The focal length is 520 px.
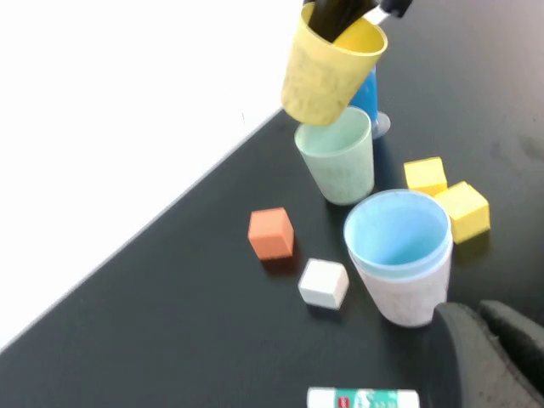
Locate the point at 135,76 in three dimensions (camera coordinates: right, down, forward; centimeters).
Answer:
(-15.7, -15.0, 59.0)

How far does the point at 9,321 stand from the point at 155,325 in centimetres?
17.3

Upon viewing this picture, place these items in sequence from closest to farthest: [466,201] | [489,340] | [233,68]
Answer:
1. [489,340]
2. [466,201]
3. [233,68]

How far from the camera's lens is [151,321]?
0.534 meters

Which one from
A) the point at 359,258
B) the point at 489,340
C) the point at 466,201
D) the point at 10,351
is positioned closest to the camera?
the point at 489,340

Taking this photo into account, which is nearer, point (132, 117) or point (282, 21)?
point (132, 117)

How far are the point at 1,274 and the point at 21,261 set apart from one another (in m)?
0.024

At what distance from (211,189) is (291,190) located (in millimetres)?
116

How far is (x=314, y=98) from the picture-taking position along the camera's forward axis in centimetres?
47.5

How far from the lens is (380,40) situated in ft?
1.525

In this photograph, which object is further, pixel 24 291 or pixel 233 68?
pixel 233 68

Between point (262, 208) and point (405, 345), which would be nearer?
point (405, 345)

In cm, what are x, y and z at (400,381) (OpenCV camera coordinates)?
(9.9, 13.5, 40.8)

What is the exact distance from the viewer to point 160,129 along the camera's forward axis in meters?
0.635

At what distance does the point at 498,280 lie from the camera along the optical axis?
17.56 inches

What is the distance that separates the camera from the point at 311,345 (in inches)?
17.93

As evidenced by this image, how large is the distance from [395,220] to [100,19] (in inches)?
14.47

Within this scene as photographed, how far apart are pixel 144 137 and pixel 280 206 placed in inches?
7.23

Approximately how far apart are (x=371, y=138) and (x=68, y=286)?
1.266 ft

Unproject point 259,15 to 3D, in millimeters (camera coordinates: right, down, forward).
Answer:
(-19, -259, 696)

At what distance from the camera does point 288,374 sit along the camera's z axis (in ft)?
1.449

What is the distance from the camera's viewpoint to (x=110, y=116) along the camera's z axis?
58.3cm

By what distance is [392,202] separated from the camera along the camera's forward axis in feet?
1.351
